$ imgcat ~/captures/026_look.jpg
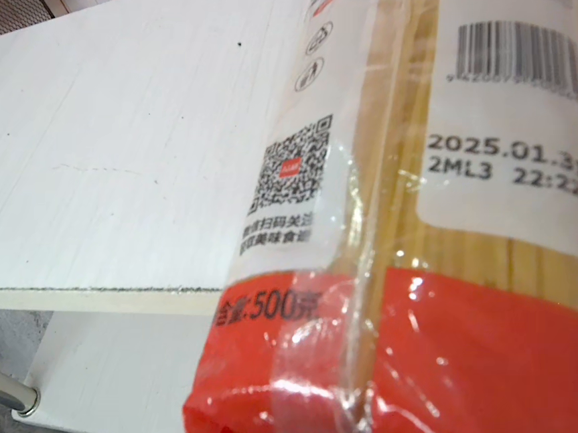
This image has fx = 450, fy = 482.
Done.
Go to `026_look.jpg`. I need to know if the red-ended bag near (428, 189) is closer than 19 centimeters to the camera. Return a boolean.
True

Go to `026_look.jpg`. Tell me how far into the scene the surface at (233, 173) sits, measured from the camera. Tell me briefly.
Roughly 15.7 centimeters.

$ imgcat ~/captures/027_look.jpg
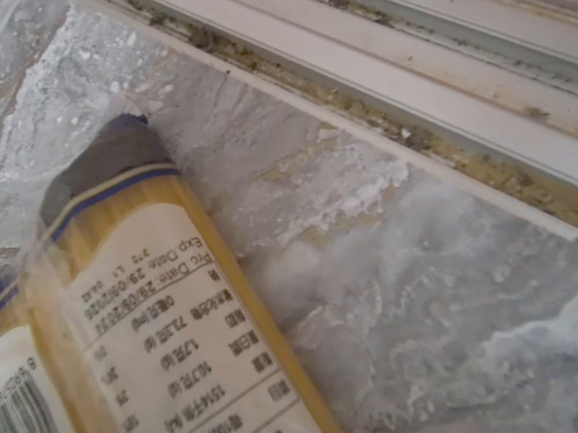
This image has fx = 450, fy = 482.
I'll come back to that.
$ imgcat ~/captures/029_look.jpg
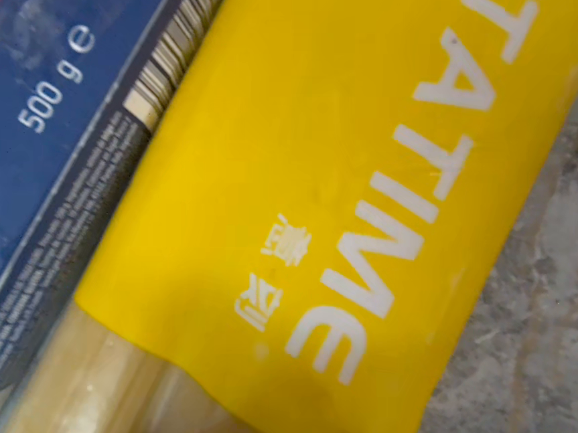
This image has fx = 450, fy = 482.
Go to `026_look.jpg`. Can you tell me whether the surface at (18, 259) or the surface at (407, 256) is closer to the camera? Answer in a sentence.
The surface at (407, 256) is closer.

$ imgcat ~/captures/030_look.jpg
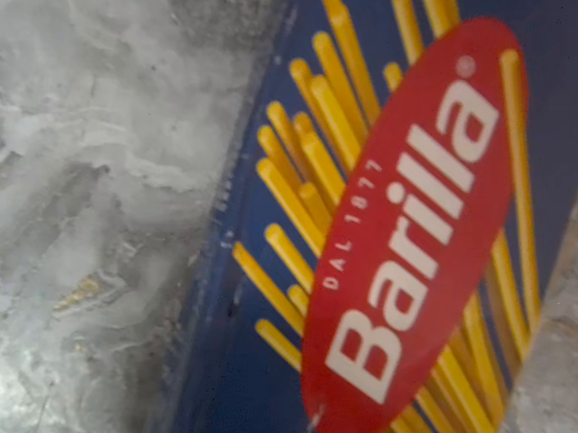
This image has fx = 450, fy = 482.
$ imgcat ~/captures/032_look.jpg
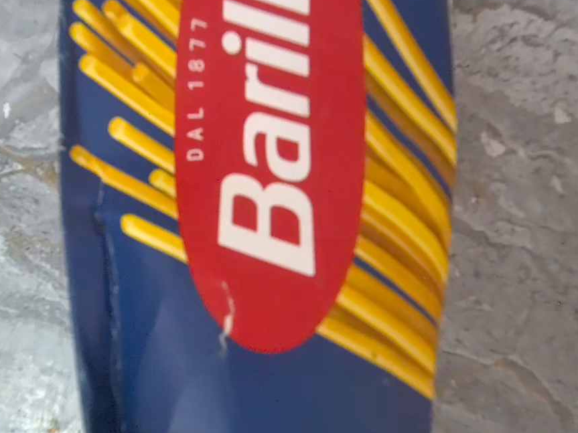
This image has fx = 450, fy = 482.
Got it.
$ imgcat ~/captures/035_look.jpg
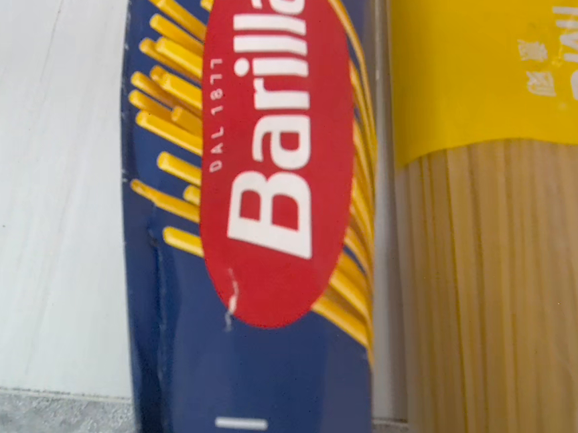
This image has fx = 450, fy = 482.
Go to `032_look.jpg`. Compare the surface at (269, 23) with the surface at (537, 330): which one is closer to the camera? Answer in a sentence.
That would be the surface at (269, 23).

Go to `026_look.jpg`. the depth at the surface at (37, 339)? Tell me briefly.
60.5 centimeters.

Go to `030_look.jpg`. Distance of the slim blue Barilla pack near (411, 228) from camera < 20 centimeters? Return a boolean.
True

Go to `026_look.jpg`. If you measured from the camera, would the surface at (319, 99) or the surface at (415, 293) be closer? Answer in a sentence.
The surface at (415, 293) is closest.

